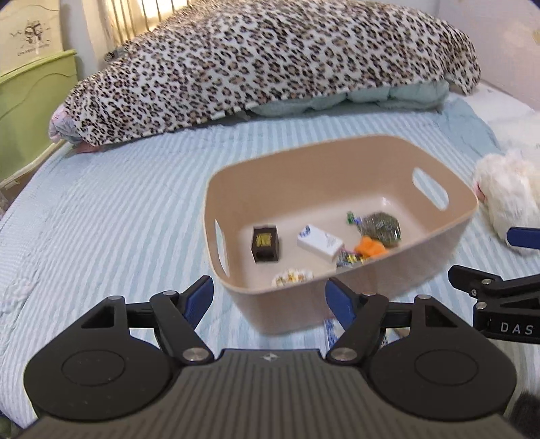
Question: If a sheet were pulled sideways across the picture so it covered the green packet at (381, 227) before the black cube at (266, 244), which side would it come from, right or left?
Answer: Right

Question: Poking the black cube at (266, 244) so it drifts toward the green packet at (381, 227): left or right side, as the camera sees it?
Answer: Left

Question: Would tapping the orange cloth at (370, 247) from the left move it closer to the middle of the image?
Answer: No

